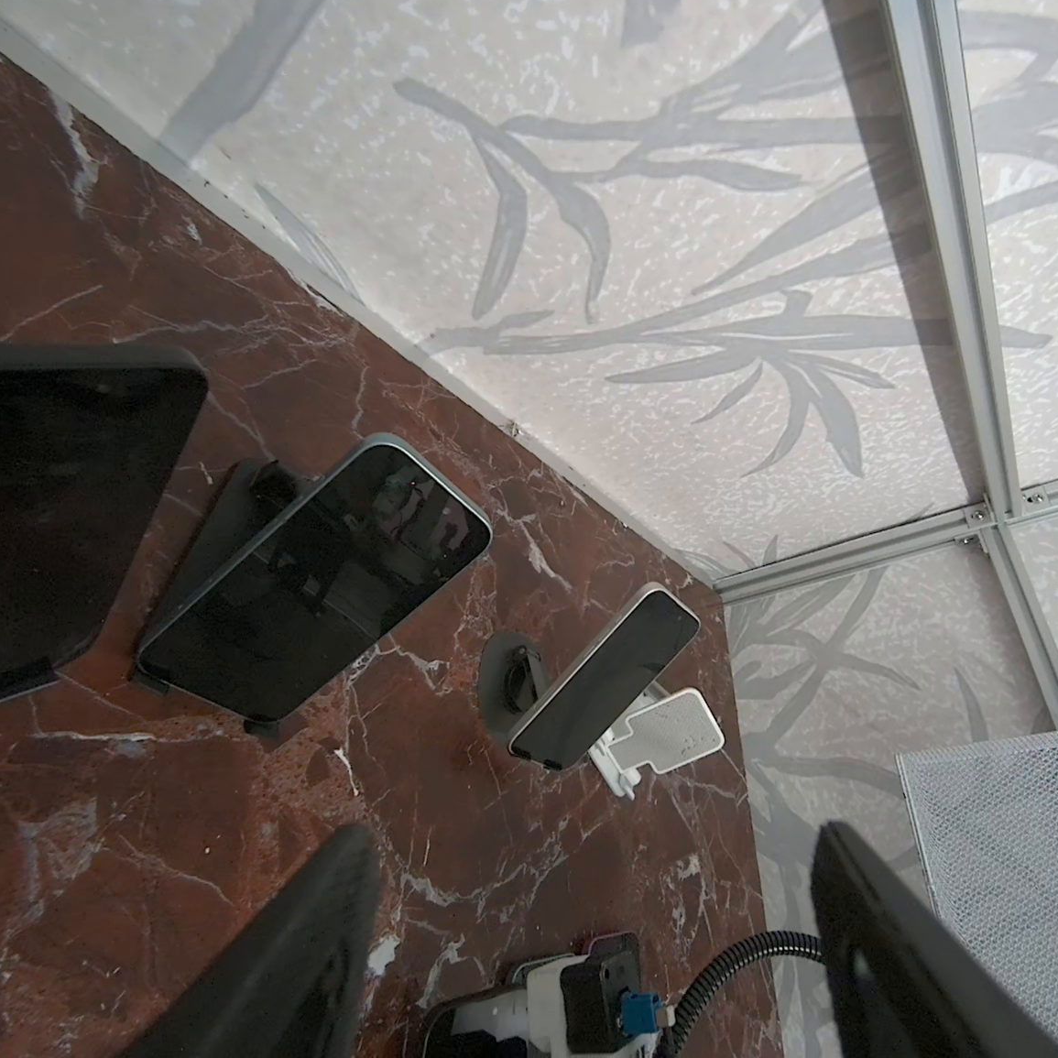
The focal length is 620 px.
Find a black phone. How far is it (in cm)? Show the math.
Position in the image: (382, 533)
Edges: (194, 694), (445, 478)
Size in pixels = √((445 − 194)² + (694 − 478)²) = 331 px
True size ≈ 14.6 cm
Distance from the camera = focal length × true size / size in pixels = 620 × 14.6 / 331 = 27.3 cm
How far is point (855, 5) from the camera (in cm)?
34.1
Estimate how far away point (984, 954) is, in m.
0.626
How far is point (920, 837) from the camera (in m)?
0.628
